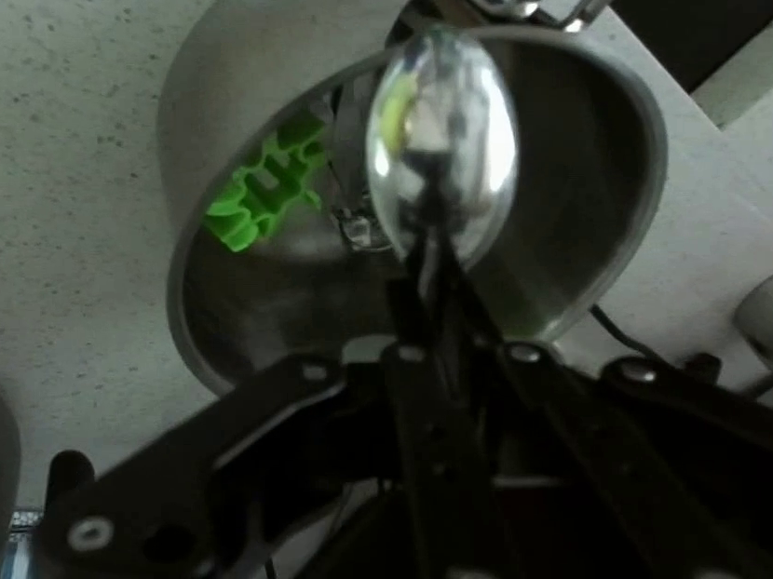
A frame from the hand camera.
How wide must the gripper open to fit around the silver spoon? Answer: 34 mm
How long does the silver spoon measure from end to end? Answer: 48 mm
Estimate how far from the lens the silver spoon is. Answer: 152 mm
